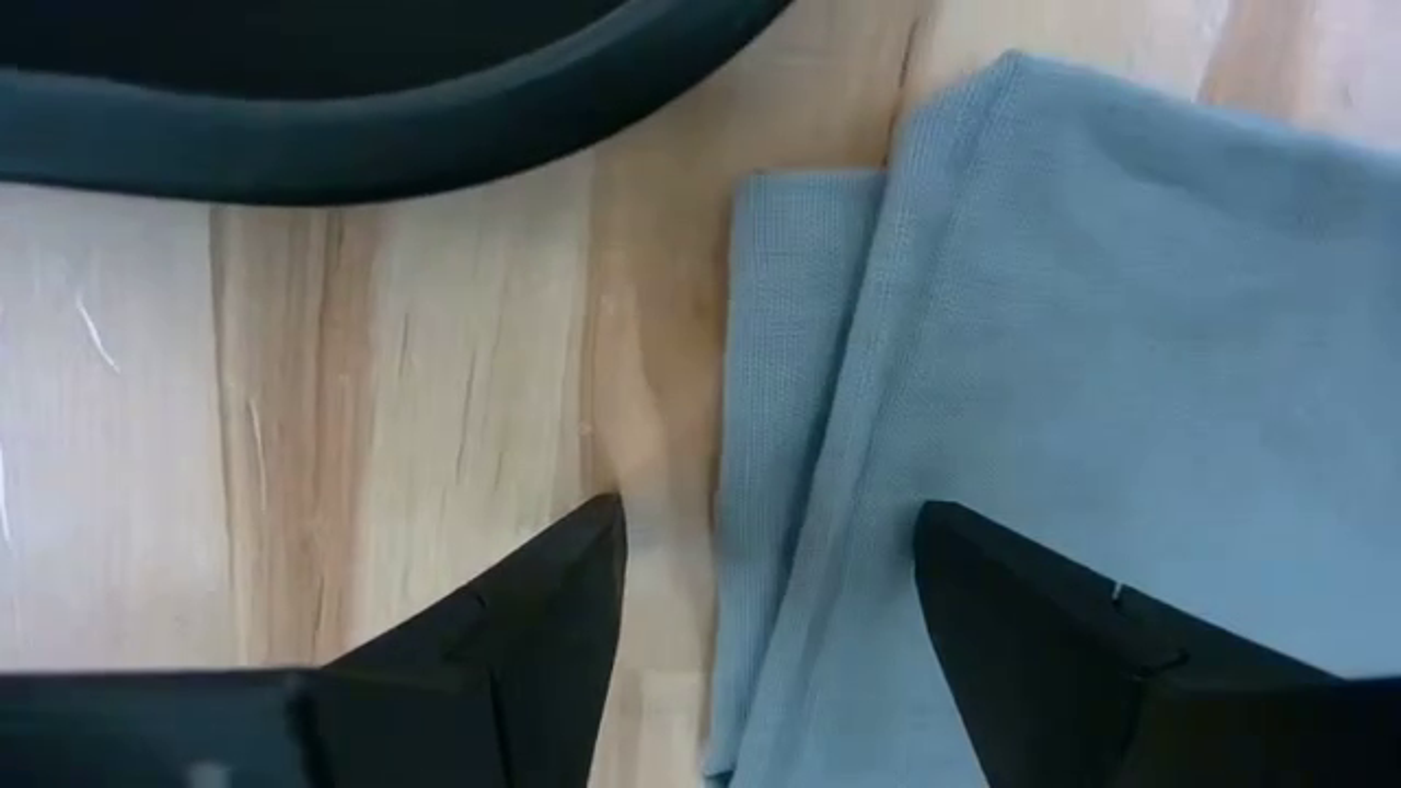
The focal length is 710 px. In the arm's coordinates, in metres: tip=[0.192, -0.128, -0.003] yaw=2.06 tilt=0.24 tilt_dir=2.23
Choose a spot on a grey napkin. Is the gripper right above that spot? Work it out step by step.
Grey napkin: at (1121, 379)
Going straight down, the gripper lands at: (771, 523)
Offset right in the image ≈ 0.053 m
Offset up in the image ≈ 0.023 m
Image right, in the arm's axes = (cos(yaw), sin(yaw)) = (cos(2.06), sin(2.06)) = (-0.470, 0.883)
Image up, in the arm's axes = (-sin(yaw), cos(yaw)) = (-0.883, -0.470)
Move = offset right · image right + offset up · image up = 0.053 · (-0.470, 0.883) + 0.023 · (-0.883, -0.470) = (-0.045, 0.036) m
Target = tip + move = (0.192, -0.128) + (-0.045, 0.036) = (0.147, -0.092) m
Distance to move = √((-0.045)² + 0.036²) = 0.058 m
Lined up (within 0.02 m)? 0.058 ≥ 0.02, so no
